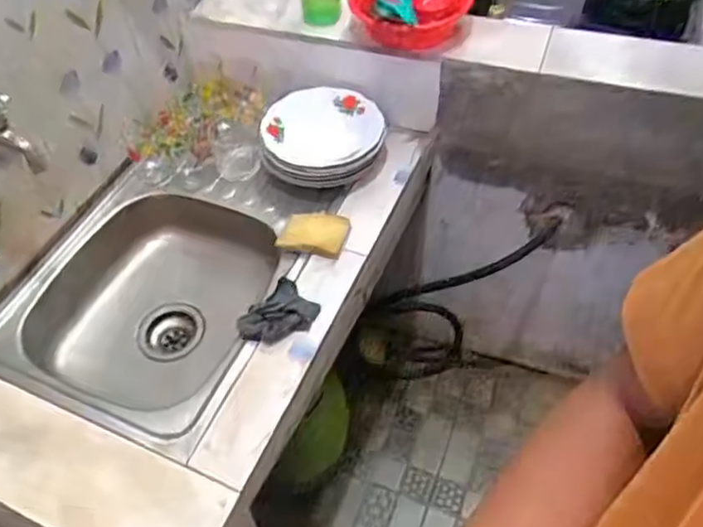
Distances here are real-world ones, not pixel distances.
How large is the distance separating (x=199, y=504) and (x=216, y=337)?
371 mm

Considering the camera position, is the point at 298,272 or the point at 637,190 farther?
the point at 637,190

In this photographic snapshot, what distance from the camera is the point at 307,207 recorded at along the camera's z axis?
44.38 inches

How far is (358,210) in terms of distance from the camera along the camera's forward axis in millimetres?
1170

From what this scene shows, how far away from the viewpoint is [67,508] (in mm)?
781

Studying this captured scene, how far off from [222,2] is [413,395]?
987mm

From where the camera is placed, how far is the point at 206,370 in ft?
3.649

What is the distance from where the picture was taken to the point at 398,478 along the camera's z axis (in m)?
1.491

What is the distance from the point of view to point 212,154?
3.713 feet

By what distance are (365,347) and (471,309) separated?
10.58 inches

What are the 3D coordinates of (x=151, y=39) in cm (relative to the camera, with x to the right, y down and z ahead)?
(-35.6, -39.9, 113.9)

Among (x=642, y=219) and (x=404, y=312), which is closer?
(x=642, y=219)

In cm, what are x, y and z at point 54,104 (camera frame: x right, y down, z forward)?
(-45.9, -24.5, 98.7)

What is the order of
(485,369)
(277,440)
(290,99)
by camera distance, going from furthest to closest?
(485,369)
(290,99)
(277,440)

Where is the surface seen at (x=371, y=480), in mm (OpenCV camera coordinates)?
(43, 475, 1479)

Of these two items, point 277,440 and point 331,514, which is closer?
point 277,440

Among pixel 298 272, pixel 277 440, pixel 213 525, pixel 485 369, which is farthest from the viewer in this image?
pixel 485 369

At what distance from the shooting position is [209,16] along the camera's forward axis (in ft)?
3.718

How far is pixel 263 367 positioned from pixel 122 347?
1.006ft

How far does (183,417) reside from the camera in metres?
0.872

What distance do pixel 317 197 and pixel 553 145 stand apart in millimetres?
419

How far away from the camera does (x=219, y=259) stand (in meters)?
1.140

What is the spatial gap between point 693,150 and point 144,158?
915mm
